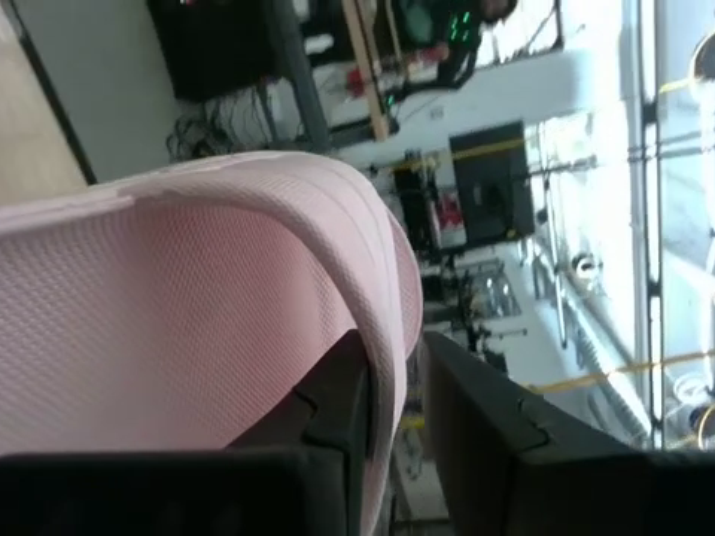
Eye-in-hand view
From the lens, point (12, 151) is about 186 millimetres away.
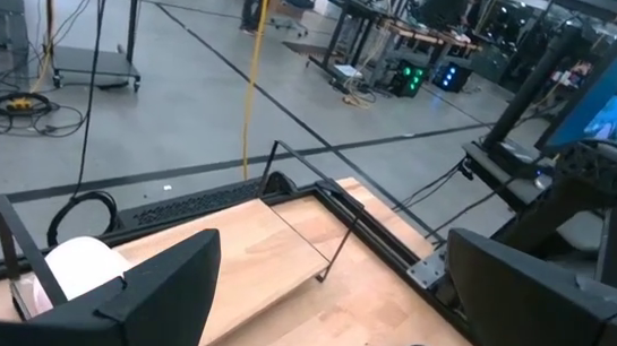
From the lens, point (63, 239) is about 1469 millimetres away.
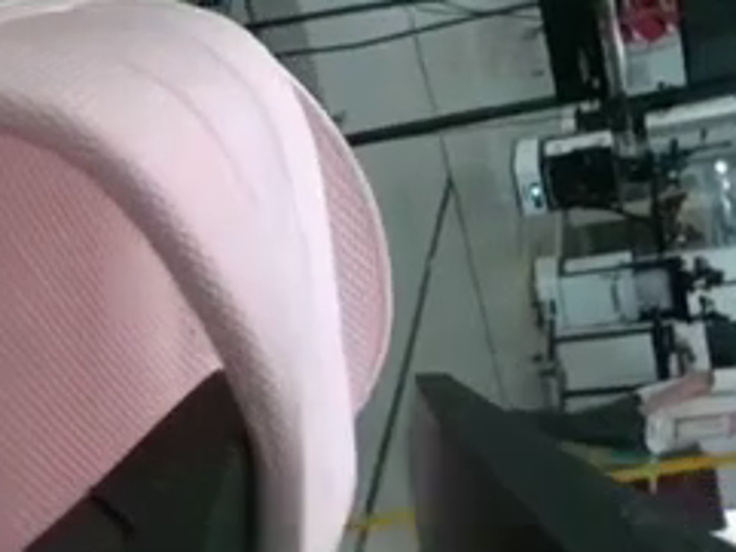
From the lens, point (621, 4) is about 2320 millimetres away.
